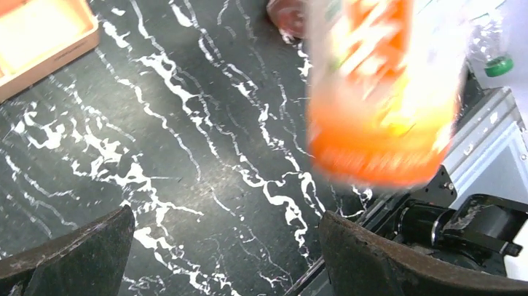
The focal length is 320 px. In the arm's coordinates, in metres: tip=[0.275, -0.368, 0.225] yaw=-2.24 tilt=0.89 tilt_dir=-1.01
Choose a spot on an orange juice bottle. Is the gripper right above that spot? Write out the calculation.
Orange juice bottle: pixel (387, 44)
Where the gripper would land: (157, 185)
Offset right in the picture ≈ 0.050 m
Offset up in the picture ≈ 0.072 m
Picture right, in the arm's axes = (cos(yaw), sin(yaw)) = (cos(-2.24), sin(-2.24)) = (-0.620, -0.784)
Picture up, in the arm's axes = (-sin(yaw), cos(yaw)) = (0.784, -0.620)
Move = offset right × picture right + offset up × picture up = 0.050 × (-0.620, -0.784) + 0.072 × (0.784, -0.620) = (0.025, -0.084) m
Goal = tip + move = (0.275, -0.368) + (0.025, -0.084) = (0.300, -0.452) m
Length of the move = √(0.025² + (-0.084)²) = 0.088 m
Lined up (within 0.02 m)? 0.088 ≥ 0.02, so no
